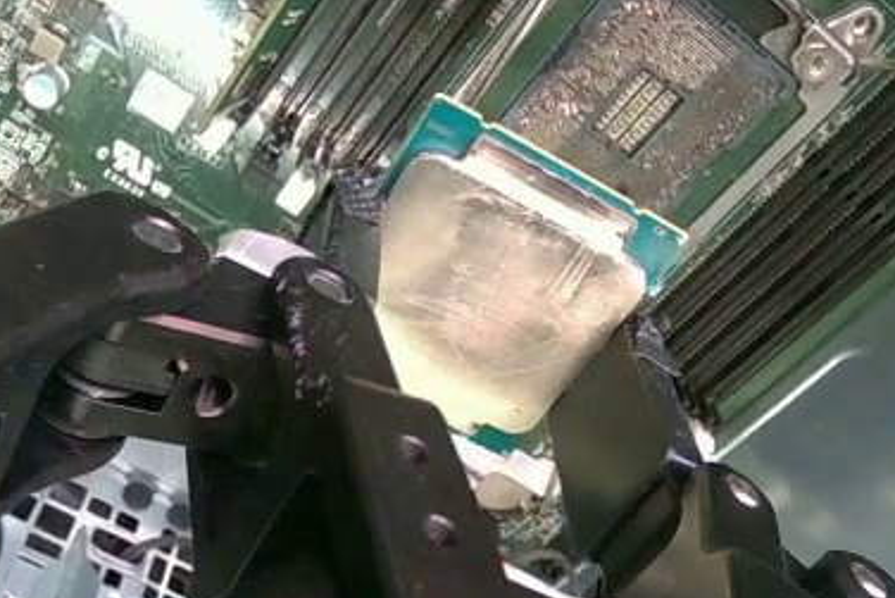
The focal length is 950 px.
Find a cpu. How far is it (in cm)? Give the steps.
Location: (512, 272)
Endpoints: (379, 219), (598, 346)
Size in pixels = √((598 - 379)² + (346 - 219)²) = 253 px
True size ≈ 4.0 cm
Distance from the camera = focal length · true size / size in pixels = 950 · 4.0 / 253 = 15.0 cm
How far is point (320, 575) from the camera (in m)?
0.078
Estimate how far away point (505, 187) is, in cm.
13.6
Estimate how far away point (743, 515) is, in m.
0.114
